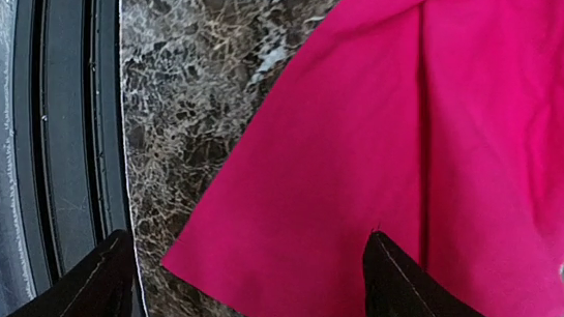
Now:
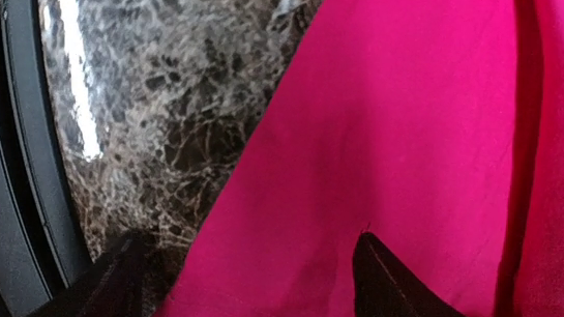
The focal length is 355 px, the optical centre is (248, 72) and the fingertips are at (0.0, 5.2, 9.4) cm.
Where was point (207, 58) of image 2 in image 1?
[210, 104]
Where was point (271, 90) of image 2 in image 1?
[244, 124]
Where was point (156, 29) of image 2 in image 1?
[184, 87]
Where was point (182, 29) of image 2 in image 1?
[198, 88]
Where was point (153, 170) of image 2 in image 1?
[176, 164]
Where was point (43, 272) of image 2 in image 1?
[96, 226]
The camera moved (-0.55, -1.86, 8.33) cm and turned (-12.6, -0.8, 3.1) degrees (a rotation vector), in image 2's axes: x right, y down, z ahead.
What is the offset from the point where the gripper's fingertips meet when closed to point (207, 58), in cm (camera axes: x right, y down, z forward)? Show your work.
In image 1: (210, 104)
Lens distortion: small
Corrected for the turn = (210, 104) rotated by (12.6, 0.8, -3.1) degrees = (215, 28)
Parallax in y = 28 - 58 = -30 px
Pixels from centre = 28 - 72 = -44 px
Depth = (focal length · move down - pixels from centre · move ahead) / parallax = (355 · (-1.86) - (-44) · 8.33) / (-30) = (-660.3 - (-366.52)) / (-30) = -293.78 / (-30) = 9.8 cm
Right of the camera = (x - centre x) · depth / focal length = (207 - 248) · 9.8 / 355 = -1.1 cm
Down from the camera = (y - centre y) · depth / focal length = (58 - 72) · 9.8 / 355 = -0.4 cm
Offset = (right, down, depth) - fingertips = (-1.1, -0.4, 9.8) - (0.0, 5.2, 9.4) = (-1.1, -5.6, 0.4) cm
Between the fingers? no
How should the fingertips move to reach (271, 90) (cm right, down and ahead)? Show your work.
In image 1: (244, 124)
Lens distortion: small
Corrected for the turn = (244, 124) rotated by (12.6, 0.8, -3.1) degrees = (250, 46)
Parallax in y = 46 - 90 = -44 px
Pixels from centre = 46 - 72 = -26 px
Depth = (focal length · move down - pixels from centre · move ahead) / parallax = (355 · (-1.86) - (-26) · 8.33) / (-44) = (-660.3 - (-216.58)) / (-44) = -443.72 / (-44) = 10.1 cm
Right of the camera = (x - centre x) · depth / focal length = (271 - 248) · 10.1 / 355 = 0.7 cm
Down from the camera = (y - centre y) · depth / focal length = (90 - 72) · 10.1 / 355 = 0.5 cm
Offset = (right, down, depth) - fingertips = (0.7, 0.5, 10.1) - (0.0, 5.2, 9.4) = (0.7, -4.7, 0.7) cm
Between the fingers? no
